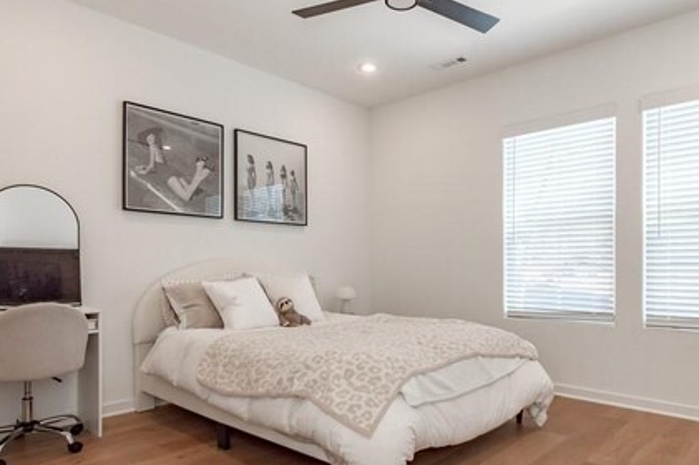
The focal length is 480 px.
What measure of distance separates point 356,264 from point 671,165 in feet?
9.62

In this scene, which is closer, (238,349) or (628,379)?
(238,349)

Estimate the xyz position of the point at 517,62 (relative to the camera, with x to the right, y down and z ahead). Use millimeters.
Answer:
(1421, -1426, 4125)

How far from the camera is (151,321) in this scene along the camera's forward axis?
3.51 meters

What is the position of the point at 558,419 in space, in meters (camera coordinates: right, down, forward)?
(1.41, 1.26, 3.11)

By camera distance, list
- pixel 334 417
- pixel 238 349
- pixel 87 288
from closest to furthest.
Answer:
1. pixel 334 417
2. pixel 238 349
3. pixel 87 288

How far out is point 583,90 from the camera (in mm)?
3759

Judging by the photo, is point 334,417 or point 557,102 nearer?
point 334,417

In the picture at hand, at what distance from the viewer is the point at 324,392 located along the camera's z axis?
203cm

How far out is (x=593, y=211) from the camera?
366 cm

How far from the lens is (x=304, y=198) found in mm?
4635

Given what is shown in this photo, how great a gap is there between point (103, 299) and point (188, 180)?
108 cm

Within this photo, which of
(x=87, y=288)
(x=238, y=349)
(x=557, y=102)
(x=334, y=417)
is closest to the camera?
(x=334, y=417)

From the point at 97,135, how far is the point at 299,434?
2.53 metres

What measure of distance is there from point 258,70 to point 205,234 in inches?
60.9

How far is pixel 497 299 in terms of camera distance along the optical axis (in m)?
4.16

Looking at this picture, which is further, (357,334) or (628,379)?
(628,379)

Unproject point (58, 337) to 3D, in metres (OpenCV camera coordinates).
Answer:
(-1.55, 0.57, 2.59)

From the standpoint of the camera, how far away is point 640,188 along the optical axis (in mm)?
3411

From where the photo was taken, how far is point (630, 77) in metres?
3.53

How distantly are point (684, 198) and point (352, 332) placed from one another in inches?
96.1

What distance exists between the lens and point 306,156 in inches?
184

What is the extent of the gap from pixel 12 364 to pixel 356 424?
6.07 ft
